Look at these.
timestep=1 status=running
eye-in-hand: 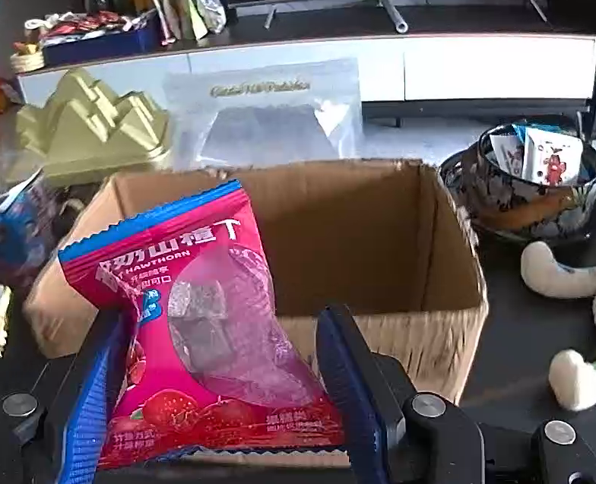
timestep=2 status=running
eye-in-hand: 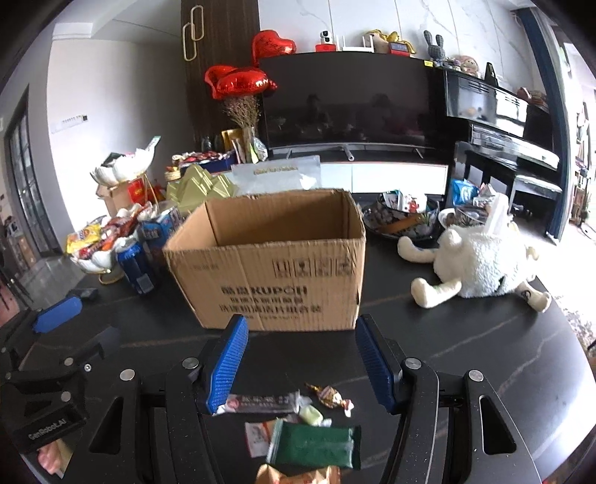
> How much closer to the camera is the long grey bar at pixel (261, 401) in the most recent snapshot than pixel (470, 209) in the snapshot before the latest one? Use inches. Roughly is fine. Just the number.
10
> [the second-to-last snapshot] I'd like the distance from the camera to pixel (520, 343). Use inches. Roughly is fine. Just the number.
14
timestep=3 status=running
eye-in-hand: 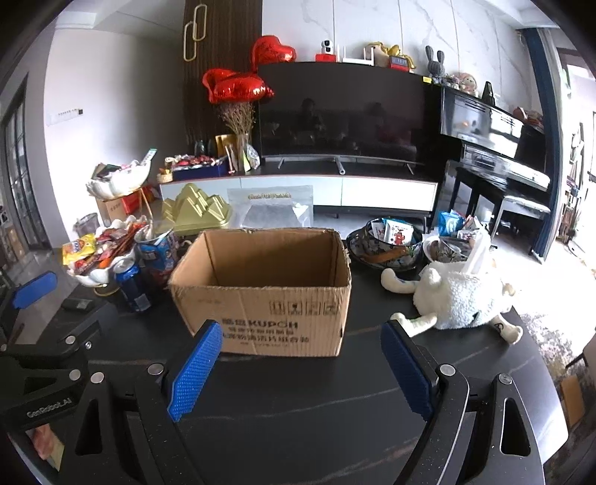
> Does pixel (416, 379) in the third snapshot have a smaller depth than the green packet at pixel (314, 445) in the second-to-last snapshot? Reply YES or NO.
YES
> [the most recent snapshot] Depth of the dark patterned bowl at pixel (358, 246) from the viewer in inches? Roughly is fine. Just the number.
23
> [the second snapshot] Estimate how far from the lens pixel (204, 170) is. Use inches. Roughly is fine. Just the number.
20
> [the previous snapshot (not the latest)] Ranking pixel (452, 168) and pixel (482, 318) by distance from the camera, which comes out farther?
pixel (452, 168)
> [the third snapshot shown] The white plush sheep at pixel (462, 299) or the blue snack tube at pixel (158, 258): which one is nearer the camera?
white plush sheep
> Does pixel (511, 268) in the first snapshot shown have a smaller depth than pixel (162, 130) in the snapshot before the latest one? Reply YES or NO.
YES
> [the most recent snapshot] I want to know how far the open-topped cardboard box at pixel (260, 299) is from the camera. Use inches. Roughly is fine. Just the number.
10
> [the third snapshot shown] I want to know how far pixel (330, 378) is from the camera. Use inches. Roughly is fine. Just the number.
12
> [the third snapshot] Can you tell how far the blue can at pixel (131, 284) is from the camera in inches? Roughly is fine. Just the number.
14
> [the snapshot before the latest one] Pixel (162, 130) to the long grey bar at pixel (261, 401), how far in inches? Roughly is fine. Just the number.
138
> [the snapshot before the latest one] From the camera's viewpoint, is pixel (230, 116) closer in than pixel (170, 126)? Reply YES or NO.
YES
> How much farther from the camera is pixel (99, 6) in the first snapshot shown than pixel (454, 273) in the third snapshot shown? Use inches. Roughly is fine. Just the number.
44
